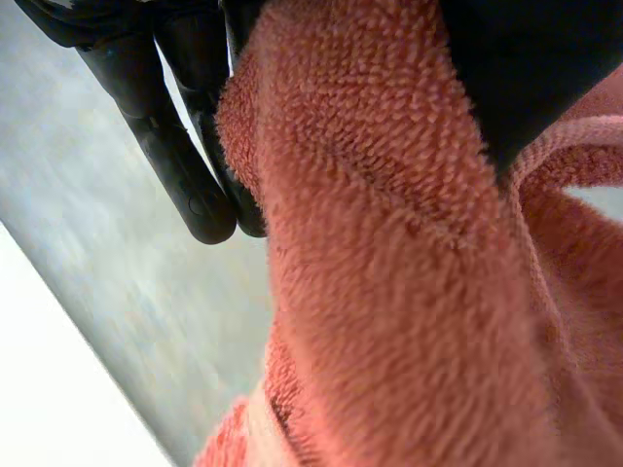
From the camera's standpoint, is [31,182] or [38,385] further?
[31,182]

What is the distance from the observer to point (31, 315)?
56.2cm

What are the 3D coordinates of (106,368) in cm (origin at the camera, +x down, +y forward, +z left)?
(18.4, 53.0, 28.8)

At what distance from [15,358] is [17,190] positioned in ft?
1.191

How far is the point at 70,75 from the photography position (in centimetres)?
80.2

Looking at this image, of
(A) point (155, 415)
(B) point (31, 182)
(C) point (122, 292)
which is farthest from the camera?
(B) point (31, 182)

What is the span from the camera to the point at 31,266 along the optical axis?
2.059ft

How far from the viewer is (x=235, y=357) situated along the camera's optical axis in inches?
19.16

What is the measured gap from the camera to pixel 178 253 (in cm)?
56.6

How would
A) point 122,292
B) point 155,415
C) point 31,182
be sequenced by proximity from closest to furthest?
point 155,415
point 122,292
point 31,182

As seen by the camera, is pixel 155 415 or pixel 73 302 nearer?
pixel 155 415

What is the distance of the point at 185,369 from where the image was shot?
50.0cm

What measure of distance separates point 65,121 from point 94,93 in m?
0.079

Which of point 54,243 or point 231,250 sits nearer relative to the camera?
point 231,250

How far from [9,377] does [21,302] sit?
12.2 centimetres

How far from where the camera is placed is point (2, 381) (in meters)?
0.491

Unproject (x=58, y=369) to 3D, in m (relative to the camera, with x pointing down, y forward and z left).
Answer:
(0.181, 0.516, 0.346)

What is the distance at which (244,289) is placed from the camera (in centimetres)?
51.6

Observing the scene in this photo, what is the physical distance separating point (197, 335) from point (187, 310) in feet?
0.126

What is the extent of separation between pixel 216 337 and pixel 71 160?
470 millimetres

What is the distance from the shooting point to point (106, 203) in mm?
642

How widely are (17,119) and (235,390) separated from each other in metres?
0.762

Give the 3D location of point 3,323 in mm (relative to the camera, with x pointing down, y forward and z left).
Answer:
(123, 538, 439)
